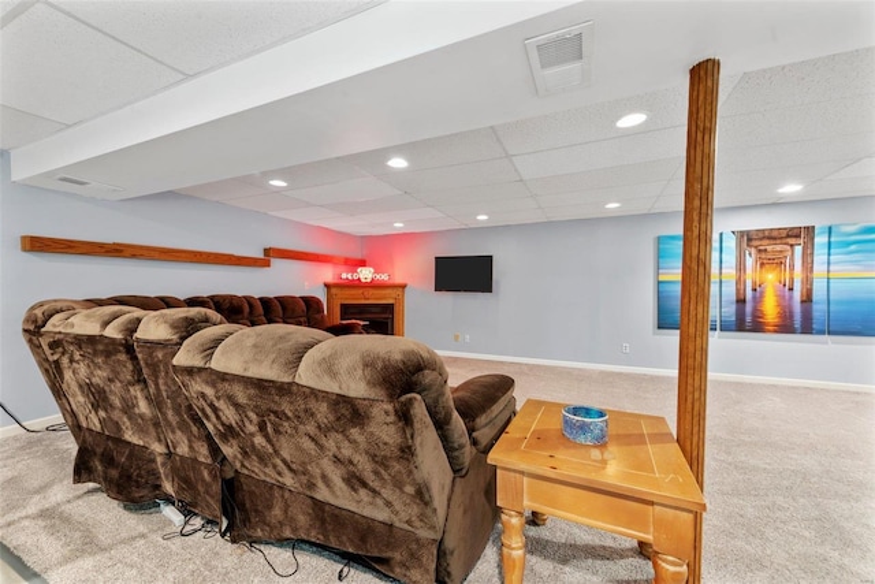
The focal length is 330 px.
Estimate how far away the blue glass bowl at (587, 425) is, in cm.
114.8
